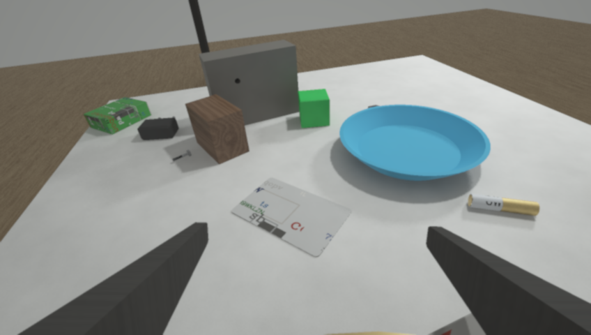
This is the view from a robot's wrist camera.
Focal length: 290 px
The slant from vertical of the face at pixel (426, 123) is 46°.
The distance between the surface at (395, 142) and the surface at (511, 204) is 117 mm.
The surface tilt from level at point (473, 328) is 13°.
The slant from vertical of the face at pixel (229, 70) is 0°.
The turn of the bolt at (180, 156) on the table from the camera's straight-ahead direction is 50°.
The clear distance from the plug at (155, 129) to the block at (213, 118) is 35 mm.
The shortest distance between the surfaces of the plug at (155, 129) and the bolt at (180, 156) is 49 mm.
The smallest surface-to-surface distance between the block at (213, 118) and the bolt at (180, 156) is 16 mm.
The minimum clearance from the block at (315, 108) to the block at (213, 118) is 74 mm.
